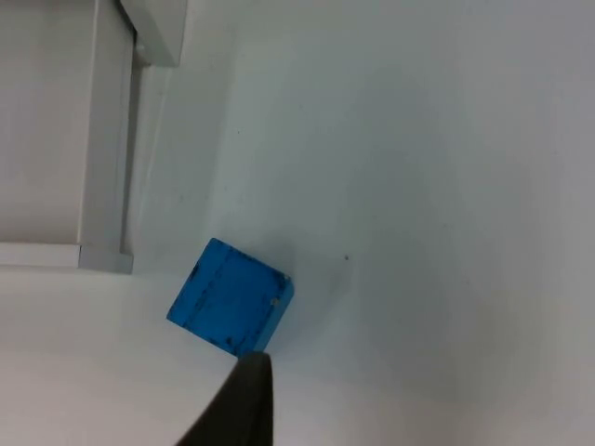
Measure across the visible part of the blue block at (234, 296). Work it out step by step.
Actual size ~ 4.8 cm
Edges: (210, 342), (254, 259)
Apparent size = sqrt((254 - 210)**2 + (342 - 259)**2) = 94 px
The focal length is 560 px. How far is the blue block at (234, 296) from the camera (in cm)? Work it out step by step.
Depth = focal length * actual size / apparent size = 560 * 4.8 / 94 = 28.6 cm
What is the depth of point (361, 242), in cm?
34.7
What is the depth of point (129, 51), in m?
0.36
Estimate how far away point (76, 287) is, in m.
0.35
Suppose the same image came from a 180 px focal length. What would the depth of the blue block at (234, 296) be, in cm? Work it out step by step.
Depth = focal length * actual size / apparent size = 180 * 4.8 / 94 = 9.2 cm
